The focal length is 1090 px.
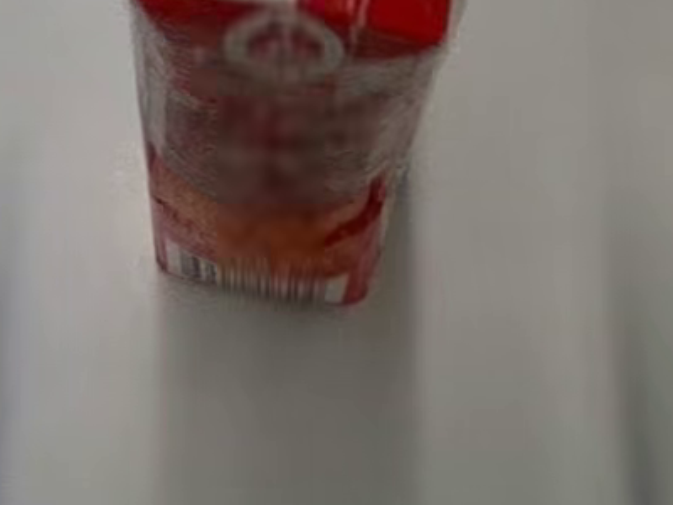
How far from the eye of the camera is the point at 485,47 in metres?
0.196

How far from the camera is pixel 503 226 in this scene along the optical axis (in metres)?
0.186

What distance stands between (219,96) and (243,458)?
0.266 feet

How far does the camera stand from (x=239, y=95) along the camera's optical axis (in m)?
0.103

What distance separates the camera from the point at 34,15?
0.623 feet

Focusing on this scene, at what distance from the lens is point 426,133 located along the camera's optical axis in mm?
190

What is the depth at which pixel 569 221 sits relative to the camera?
0.615ft

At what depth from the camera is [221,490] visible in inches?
6.63

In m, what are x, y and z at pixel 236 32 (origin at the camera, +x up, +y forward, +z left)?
(0.020, 0.095, 0.009)

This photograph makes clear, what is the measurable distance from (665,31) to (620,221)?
0.039m

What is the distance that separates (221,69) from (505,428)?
95 millimetres

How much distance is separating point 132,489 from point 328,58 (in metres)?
0.094

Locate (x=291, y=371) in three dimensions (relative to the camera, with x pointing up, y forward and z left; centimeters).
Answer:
(-1.9, 17.5, 0.8)

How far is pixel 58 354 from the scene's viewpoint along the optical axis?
172mm

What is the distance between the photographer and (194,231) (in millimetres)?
144

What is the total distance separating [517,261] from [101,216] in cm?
7.0

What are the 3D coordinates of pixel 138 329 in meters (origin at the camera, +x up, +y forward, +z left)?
(-0.012, 0.175, 0.032)

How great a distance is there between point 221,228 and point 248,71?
1.67 inches
